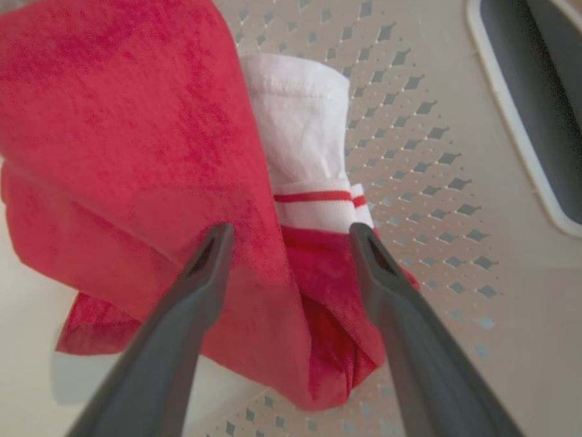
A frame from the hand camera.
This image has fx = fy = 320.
[request] What's the distance to point [304, 18] from the camera position in cm? Just the number.
[reply] 12.9
[request] How far is point [568, 421] from where the picture was taken in cm? Just the number.
[reply] 9.3
[request] Is point [437, 181] more than 17 cm from where the picture was taken? Answer yes or no.
[reply] no
